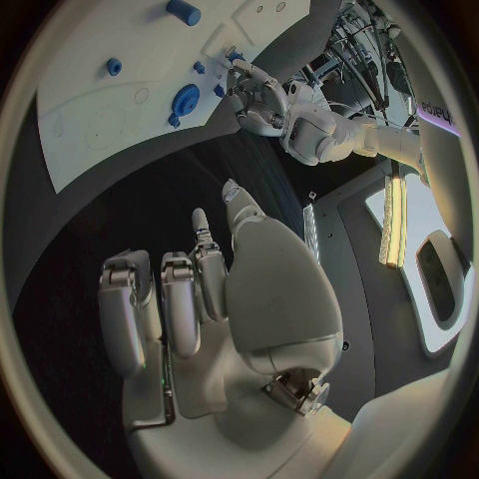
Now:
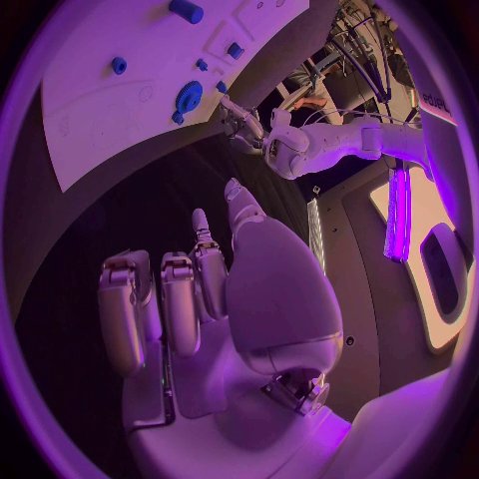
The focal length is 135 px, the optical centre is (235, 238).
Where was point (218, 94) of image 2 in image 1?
[215, 98]
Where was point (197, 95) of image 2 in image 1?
[194, 98]
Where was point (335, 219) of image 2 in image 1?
[331, 224]
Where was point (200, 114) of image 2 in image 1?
[196, 117]
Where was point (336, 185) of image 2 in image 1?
[333, 191]
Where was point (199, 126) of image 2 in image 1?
[196, 129]
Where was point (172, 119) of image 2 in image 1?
[168, 121]
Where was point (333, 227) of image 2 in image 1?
[329, 232]
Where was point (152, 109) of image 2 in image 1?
[148, 111]
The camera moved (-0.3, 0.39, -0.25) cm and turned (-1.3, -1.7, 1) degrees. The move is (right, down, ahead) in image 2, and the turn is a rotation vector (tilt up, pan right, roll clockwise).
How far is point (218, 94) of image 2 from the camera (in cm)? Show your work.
Same point in image 1: (215, 98)
Lens distortion: too large to triangulate
Depth ~ 27.4 cm
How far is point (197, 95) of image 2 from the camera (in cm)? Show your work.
Same point in image 1: (194, 98)
Lens distortion: too large to triangulate
Depth ~ 20.0 cm
